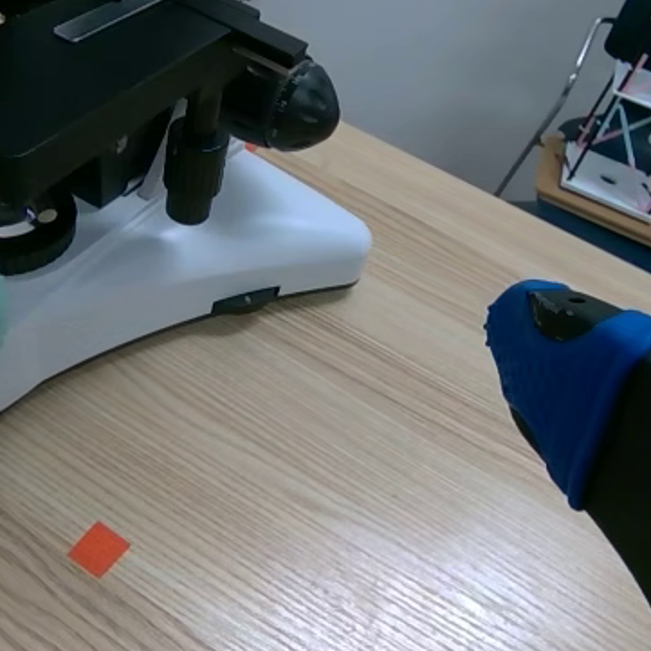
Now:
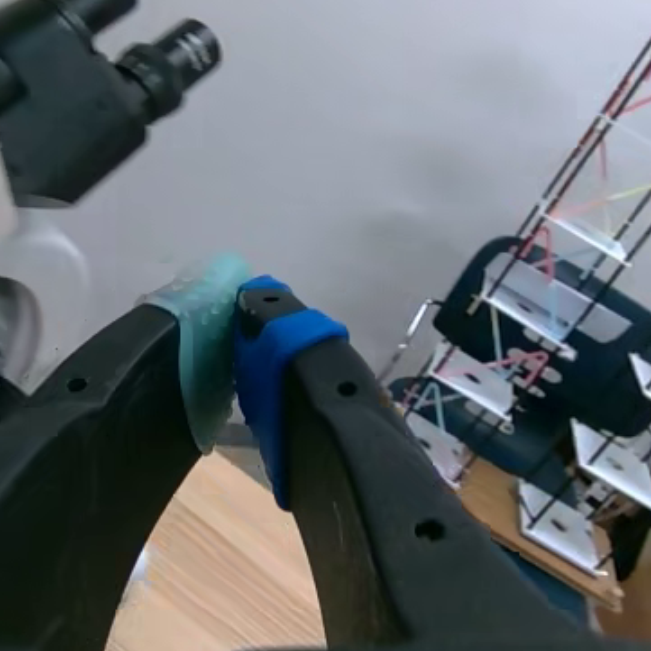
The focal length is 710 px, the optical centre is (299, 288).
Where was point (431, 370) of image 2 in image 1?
[614, 90]
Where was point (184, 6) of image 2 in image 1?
out of view
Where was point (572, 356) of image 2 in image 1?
out of view
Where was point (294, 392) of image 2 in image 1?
on the gripper
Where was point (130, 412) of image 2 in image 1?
on the gripper
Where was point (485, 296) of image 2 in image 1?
out of view
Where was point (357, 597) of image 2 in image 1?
on the gripper
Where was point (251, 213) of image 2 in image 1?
out of view
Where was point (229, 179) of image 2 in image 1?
out of view
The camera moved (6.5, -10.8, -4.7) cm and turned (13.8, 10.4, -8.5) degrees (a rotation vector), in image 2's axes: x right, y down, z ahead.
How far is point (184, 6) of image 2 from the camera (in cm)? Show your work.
In image 1: out of view, so can't triangulate
Estimated depth ≈ 112.5 cm
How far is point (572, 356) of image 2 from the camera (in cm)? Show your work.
In image 1: out of view, so can't triangulate
Estimated depth ≈ 129.1 cm
